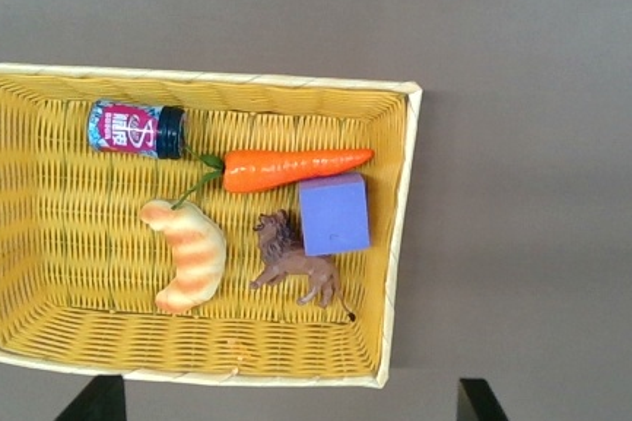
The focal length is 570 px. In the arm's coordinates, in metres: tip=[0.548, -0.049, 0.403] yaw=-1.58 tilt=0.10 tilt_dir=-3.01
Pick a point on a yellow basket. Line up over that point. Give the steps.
Yellow basket: at (391, 243)
Going straight down, the gripper lands at: (312, 163)
Error right in the image ≈ 0.069 m
Error up in the image ≈ -0.066 m
Image right, in the arm's axes = (cos(yaw), sin(yaw)) = (cos(-1.58), sin(-1.58)) = (-0.009, -1.000)
Image up, in the arm's axes = (-sin(yaw), cos(yaw)) = (1.000, -0.009)
Move = error right × image right + error up × image up = 0.069 × (-0.009, -1.000) + (-0.066) × (1.000, -0.009) = (-0.067, -0.068) m
New position = tip + move = (0.548, -0.049) + (-0.067, -0.068) = (0.481, -0.117) m
Length of the move = √((-0.067)² + (-0.068)²) = 0.095 m
Lined up before the move (within 0.02 m)? 0.095 ≥ 0.02, so no
